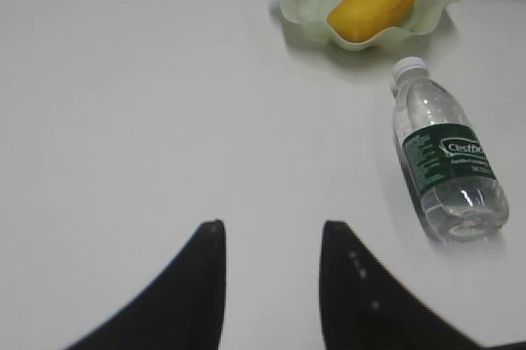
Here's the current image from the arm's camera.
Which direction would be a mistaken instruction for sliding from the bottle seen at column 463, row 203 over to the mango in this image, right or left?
Right.

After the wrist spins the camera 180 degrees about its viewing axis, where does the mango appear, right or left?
Left.

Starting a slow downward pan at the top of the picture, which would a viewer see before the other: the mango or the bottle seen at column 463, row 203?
The mango.

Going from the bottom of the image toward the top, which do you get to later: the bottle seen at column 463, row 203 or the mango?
The mango.

